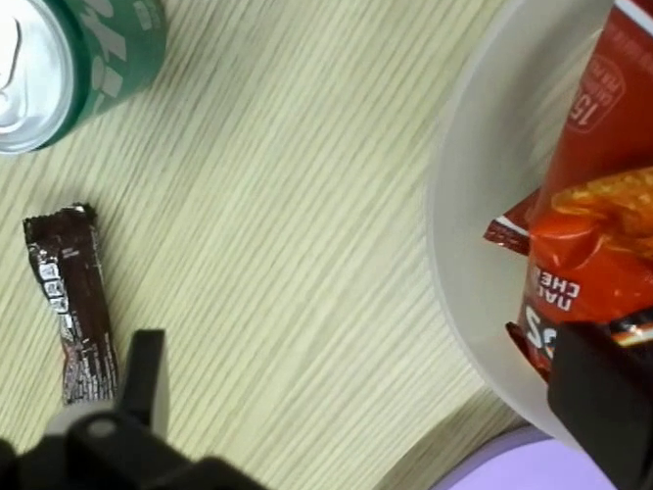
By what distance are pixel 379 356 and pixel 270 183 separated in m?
0.10

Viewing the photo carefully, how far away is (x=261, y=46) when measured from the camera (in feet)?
1.01

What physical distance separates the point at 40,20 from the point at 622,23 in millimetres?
168

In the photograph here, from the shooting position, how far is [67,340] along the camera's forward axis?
33.3cm

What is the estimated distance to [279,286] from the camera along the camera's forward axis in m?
0.34

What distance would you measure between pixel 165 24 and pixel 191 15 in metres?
0.01

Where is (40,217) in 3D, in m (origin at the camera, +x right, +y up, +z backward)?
(-0.131, 0.013, -0.317)

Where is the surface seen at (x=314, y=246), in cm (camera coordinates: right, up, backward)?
(-0.6, -0.1, -33.7)

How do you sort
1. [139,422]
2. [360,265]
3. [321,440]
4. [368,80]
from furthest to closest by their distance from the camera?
[321,440] > [360,265] > [368,80] > [139,422]

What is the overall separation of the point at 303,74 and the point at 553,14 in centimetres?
9.7

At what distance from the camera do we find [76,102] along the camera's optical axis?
21.4cm

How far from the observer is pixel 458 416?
1.185 ft

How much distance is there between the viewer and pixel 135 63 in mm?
263

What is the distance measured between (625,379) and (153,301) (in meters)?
0.26

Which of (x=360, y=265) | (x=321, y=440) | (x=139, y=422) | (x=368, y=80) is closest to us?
(x=139, y=422)

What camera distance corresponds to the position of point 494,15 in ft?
0.98

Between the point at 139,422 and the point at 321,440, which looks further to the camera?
the point at 321,440

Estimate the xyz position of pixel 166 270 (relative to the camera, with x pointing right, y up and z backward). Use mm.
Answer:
(-79, -13, -347)

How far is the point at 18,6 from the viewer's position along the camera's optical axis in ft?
0.66

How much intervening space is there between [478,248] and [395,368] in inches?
3.41

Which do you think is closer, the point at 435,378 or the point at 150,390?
the point at 150,390

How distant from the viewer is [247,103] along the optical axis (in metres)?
0.32

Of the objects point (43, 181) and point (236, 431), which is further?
point (236, 431)
